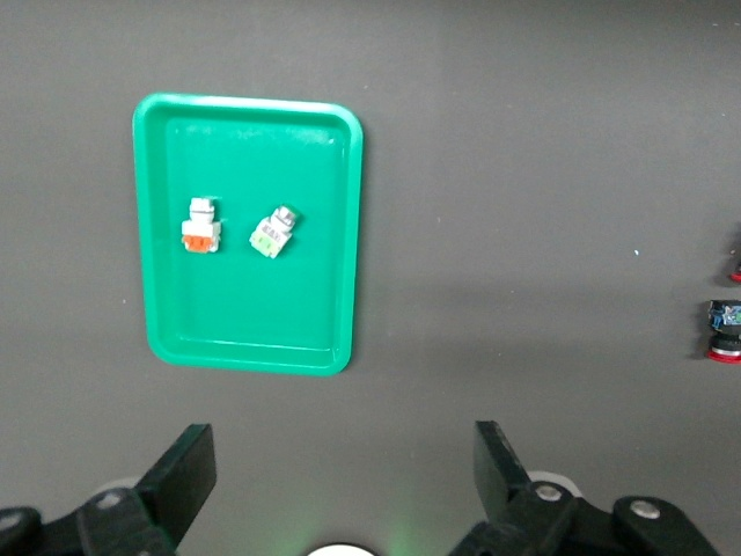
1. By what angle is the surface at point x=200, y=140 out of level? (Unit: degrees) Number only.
1
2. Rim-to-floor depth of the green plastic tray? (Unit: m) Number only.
0.027
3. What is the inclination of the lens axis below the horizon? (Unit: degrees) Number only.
76
